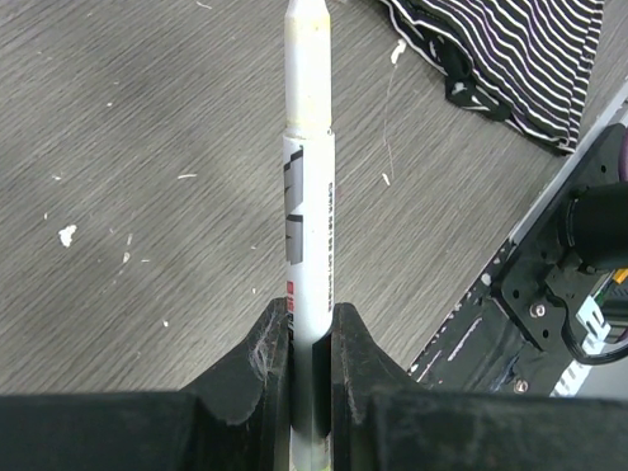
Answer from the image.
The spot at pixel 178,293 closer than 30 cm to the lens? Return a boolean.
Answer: True
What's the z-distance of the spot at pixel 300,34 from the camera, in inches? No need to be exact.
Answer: 3 in
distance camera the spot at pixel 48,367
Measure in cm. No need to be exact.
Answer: 22 cm
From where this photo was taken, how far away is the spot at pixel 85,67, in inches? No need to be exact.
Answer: 10 in
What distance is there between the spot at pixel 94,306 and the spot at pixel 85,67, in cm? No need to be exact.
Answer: 12 cm
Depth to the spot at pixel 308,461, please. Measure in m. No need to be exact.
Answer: 0.11 m
